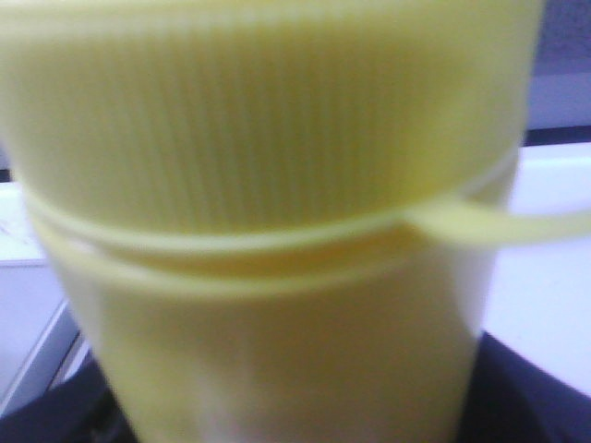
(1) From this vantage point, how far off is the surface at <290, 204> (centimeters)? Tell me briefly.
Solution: 6.5 centimeters from the camera.
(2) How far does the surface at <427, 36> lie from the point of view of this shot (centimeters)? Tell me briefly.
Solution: Approximately 9.5 centimeters.
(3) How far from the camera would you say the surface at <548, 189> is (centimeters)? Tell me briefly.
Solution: Around 26.6 centimeters.
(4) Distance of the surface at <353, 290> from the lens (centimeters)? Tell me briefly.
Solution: 6.3 centimeters.
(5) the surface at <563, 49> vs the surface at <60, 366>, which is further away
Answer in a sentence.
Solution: I'd go with the surface at <563, 49>.
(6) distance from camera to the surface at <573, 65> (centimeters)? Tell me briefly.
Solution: Depth: 25.5 centimeters.
